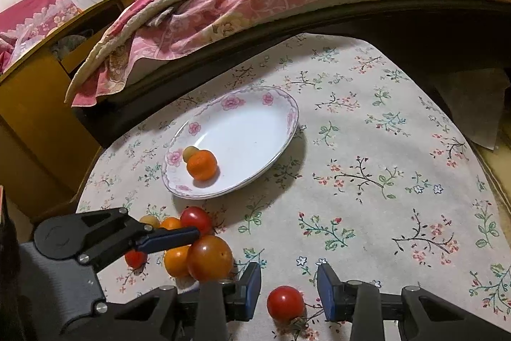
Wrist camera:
Tell me which of the cherry tomato at pixel (284, 304) and the small tan round fruit at pixel (191, 150) is more distant from the lens. Reply in plain English.
The small tan round fruit.
Teleop here, how wide is the cherry tomato at pixel (284, 304) so I can set the jaws? Report lengths in cm. Reply in plain English.
Maybe 3 cm.
For the log: distance between the small tan round fruit at pixel (191, 150) and the cherry tomato at pixel (284, 304)? Report lengths in cm. Reply in plain English.
They're about 22 cm apart.
